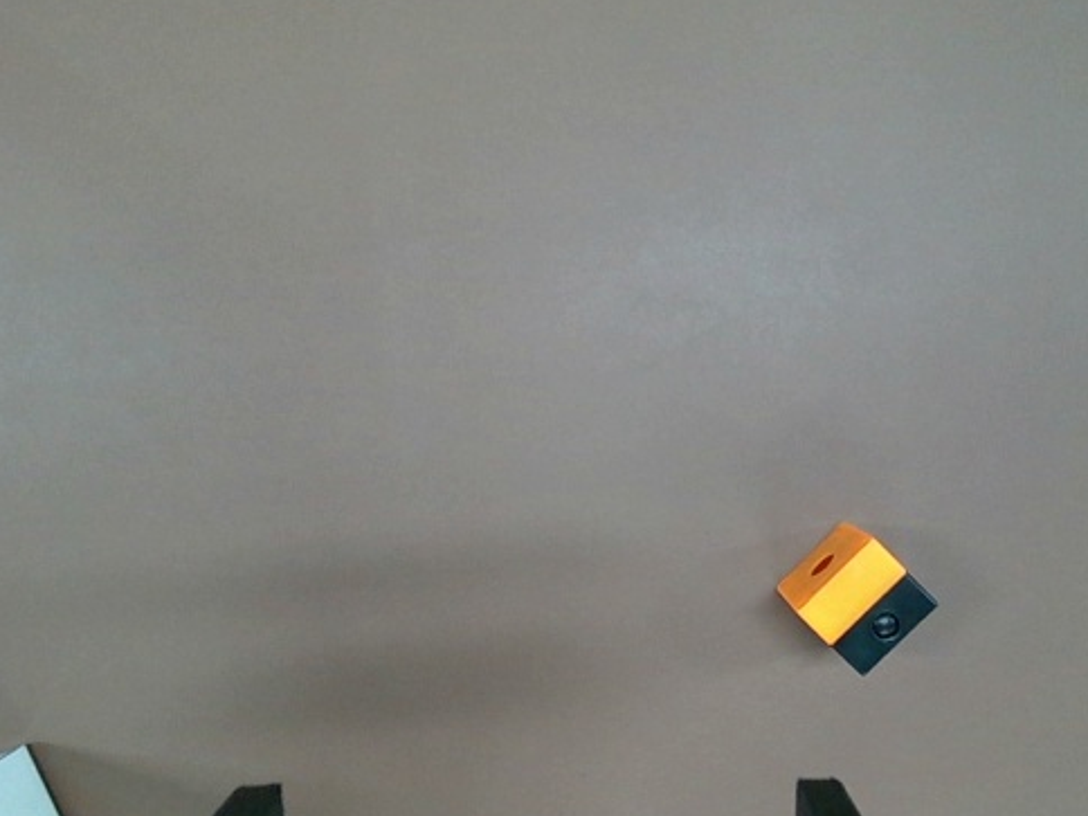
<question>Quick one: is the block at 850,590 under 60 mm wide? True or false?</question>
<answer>False</answer>
